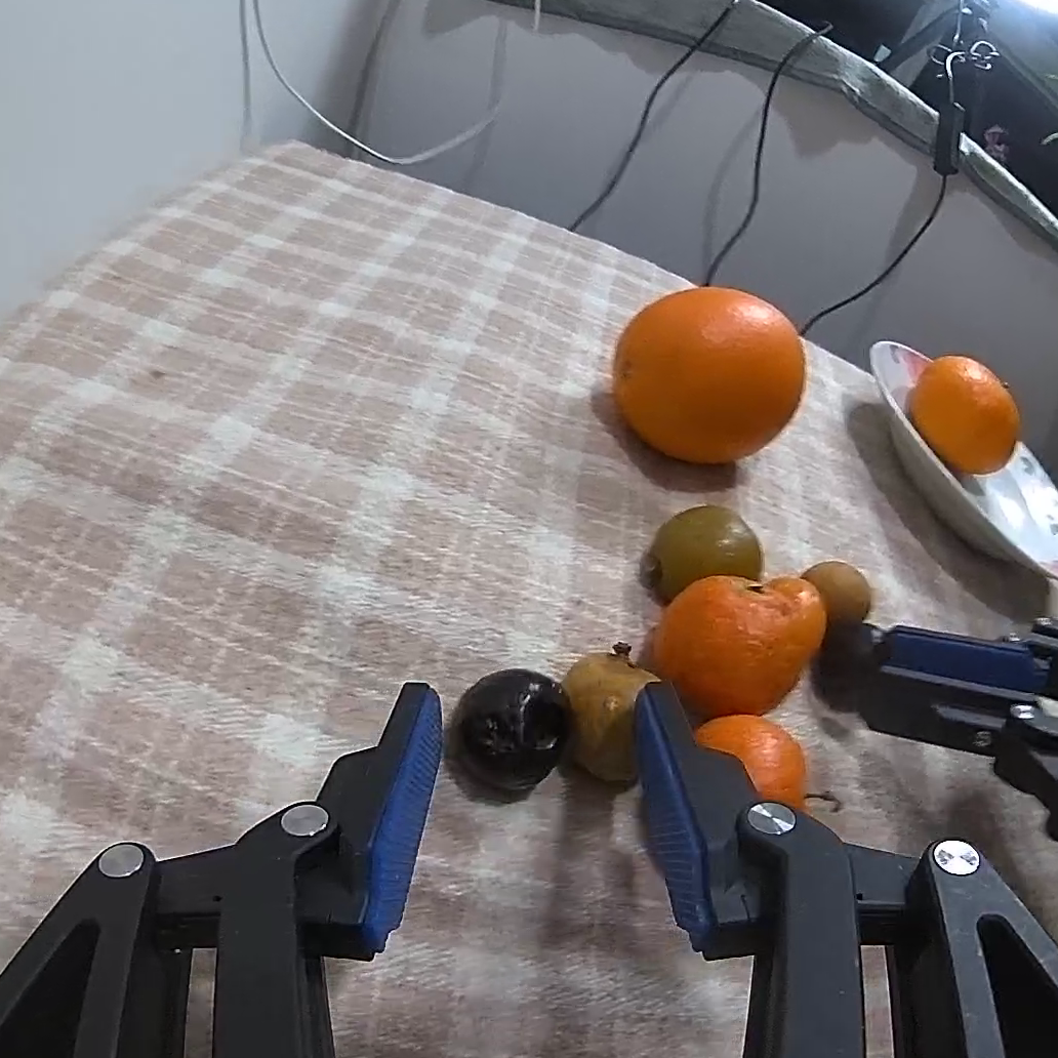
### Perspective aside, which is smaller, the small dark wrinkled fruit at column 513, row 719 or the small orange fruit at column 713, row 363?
the small dark wrinkled fruit

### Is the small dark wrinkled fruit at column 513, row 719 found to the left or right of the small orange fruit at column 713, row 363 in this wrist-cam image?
left

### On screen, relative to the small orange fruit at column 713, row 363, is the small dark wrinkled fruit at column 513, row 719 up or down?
down

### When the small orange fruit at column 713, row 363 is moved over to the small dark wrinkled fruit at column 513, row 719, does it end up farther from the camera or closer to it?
closer

